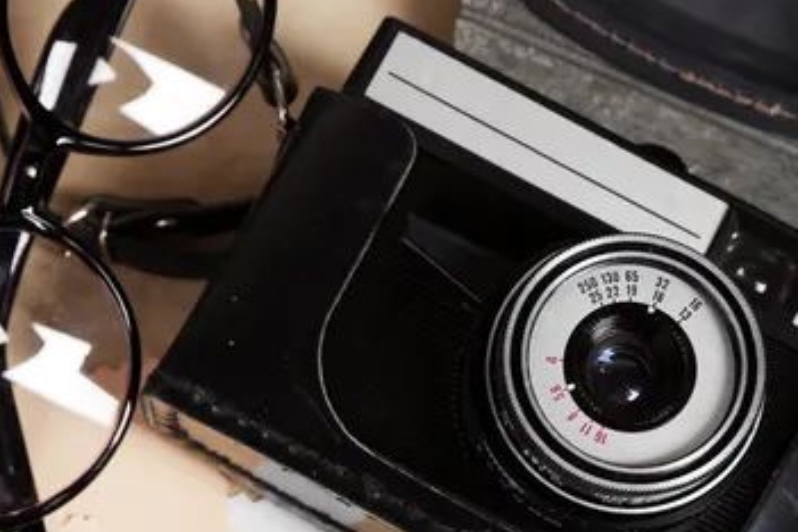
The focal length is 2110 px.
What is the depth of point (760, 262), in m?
0.345
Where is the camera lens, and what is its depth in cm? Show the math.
Location: (626, 373)
Opposite edges: (501, 308), (751, 437)
Apparent span = sqrt((751 - 501)^2 + (437 - 308)^2) = 281 px
Actual span: about 4.4 cm
Distance from the camera = focal length * actual span / apparent span = 2110 * 4.4 / 281 = 33.0 cm
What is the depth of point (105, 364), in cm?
37.7
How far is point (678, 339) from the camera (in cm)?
32.9
